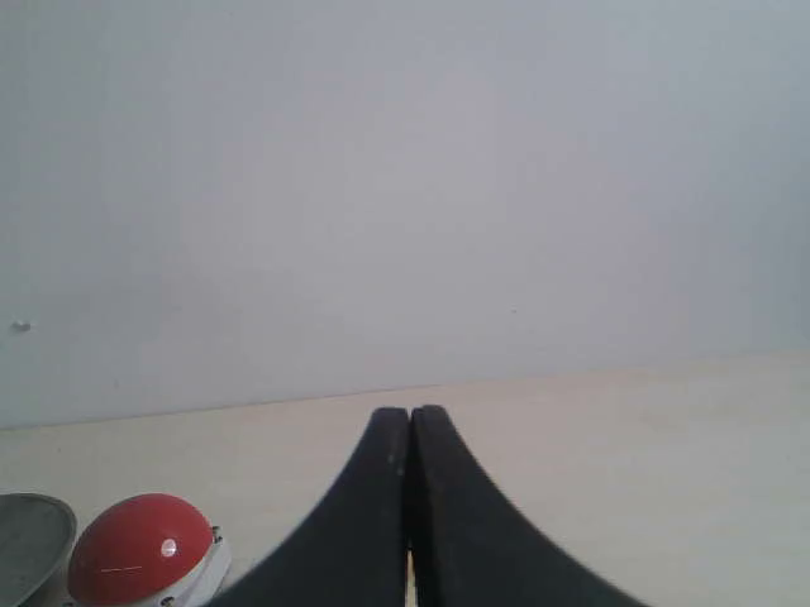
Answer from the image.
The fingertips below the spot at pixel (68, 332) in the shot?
Yes.
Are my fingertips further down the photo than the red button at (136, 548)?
No.
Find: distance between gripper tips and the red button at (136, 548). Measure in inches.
About 14.4 in.
